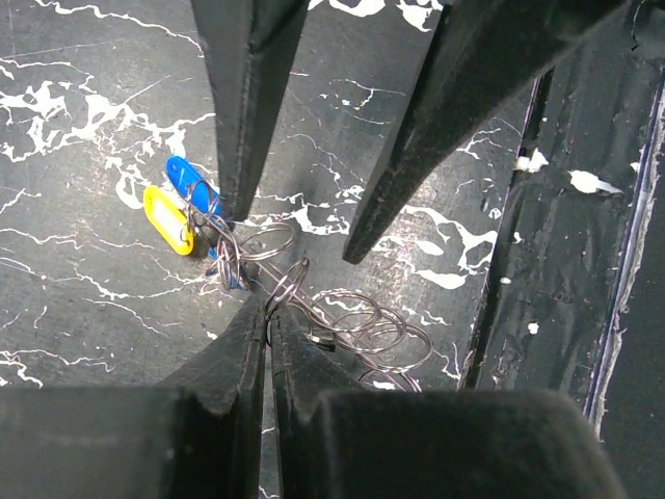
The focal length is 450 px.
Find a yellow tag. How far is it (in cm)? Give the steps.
Location: (167, 218)
Endpoints: (144, 192), (193, 249)
Size in pixels = √((193 − 144)² + (249 − 192)²) = 75 px
Physical size ≈ 4.3 cm
Distance from the camera = focal length × physical size / size in pixels = 450 × 4.3 / 75 = 25.8 cm
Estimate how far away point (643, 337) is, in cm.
24.4
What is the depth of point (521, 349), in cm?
24.8
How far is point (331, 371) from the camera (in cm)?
8.6
